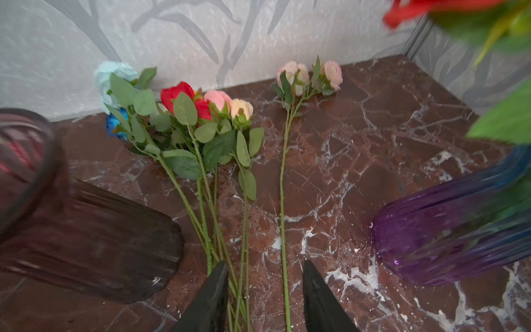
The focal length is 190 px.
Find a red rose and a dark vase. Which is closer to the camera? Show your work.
Red rose: at (168, 93), depth ~ 31.1 cm
Dark vase: at (82, 240), depth ~ 13.5 cm
Comparison: 13.5 < 31.1
Closer: dark vase
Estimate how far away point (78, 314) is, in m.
0.234
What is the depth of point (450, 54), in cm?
51.8
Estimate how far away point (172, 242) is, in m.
0.245
